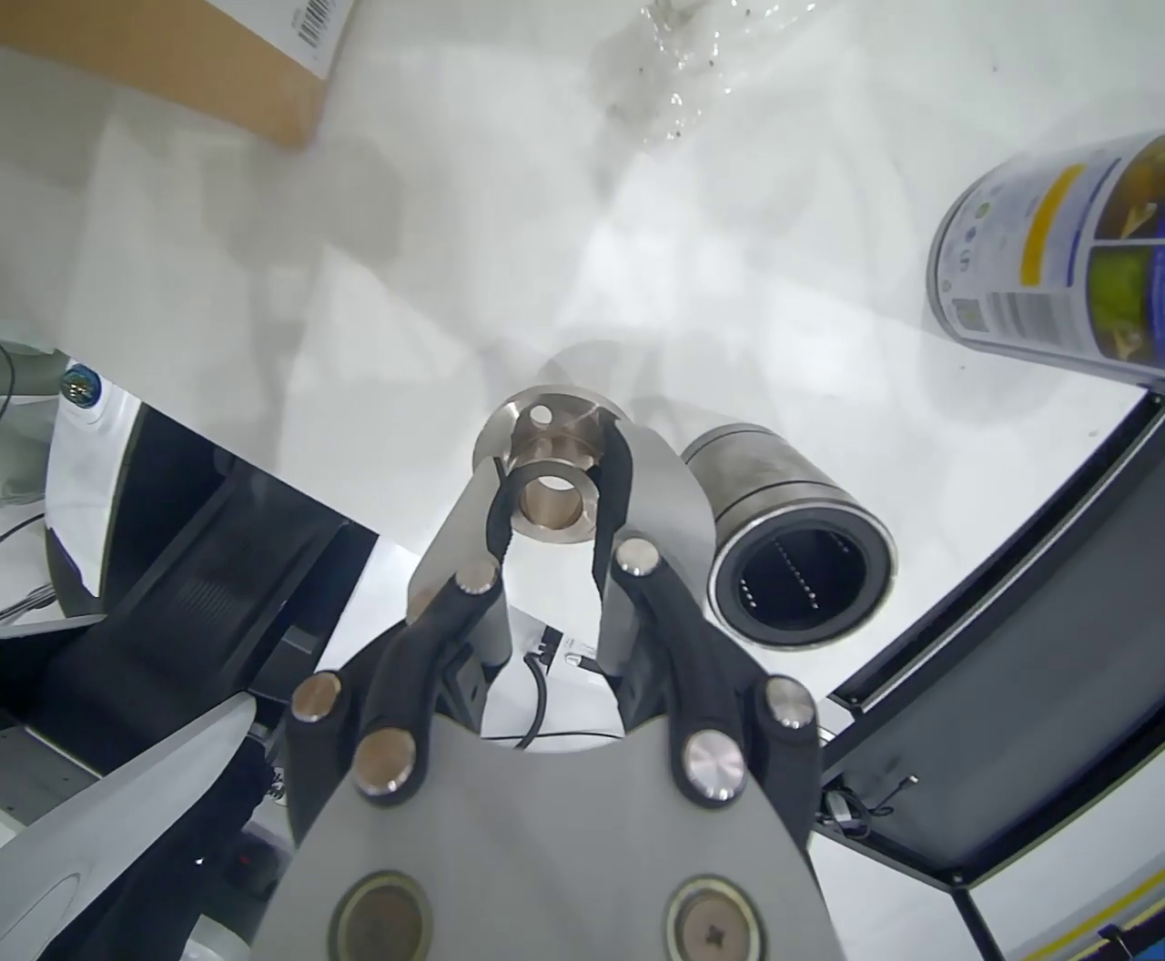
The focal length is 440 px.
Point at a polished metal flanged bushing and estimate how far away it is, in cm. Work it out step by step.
Position in the image: (548, 431)
Edge pixels: (523, 533), (561, 386)
Span in pixels = √((561 - 523)² + (533 - 386)²) = 152 px
Actual span ≈ 4.7 cm
Depth = focal length × actual span / span in pixels = 440 × 4.7 / 152 = 13.6 cm
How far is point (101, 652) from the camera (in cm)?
45.5
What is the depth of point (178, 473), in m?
0.557
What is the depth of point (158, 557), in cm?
52.0
